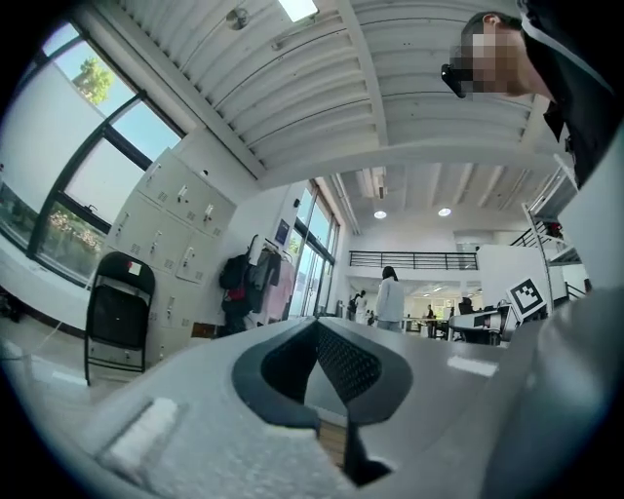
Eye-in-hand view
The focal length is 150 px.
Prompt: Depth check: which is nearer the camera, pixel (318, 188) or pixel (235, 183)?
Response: pixel (235, 183)

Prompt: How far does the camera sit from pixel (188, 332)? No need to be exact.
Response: about 1.0 m

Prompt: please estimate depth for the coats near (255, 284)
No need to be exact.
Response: about 1.9 m

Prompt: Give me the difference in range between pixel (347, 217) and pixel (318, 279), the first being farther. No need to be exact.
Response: about 1.9 m

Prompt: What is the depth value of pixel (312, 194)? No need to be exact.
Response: about 4.7 m

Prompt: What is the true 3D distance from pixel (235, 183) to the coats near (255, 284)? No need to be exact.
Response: about 1.5 m

